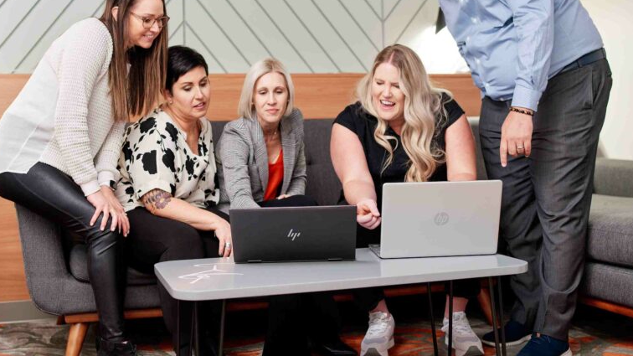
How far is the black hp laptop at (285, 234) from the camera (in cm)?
178.1
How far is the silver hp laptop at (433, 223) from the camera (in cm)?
183.3
